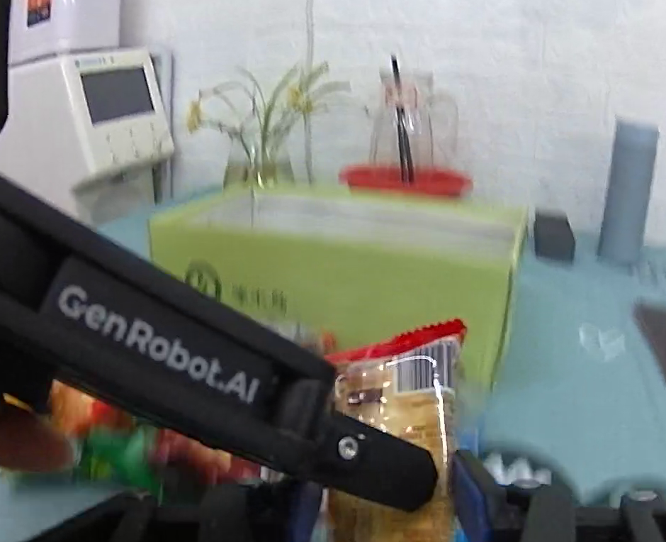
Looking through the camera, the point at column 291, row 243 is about 36.2 cm away.
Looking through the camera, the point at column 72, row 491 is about 24.7 cm away.
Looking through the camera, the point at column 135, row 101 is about 89.0 cm away.
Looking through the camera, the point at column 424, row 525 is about 11.4 cm away.
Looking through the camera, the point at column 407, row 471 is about 10.7 cm away.
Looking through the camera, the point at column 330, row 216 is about 51.6 cm away.
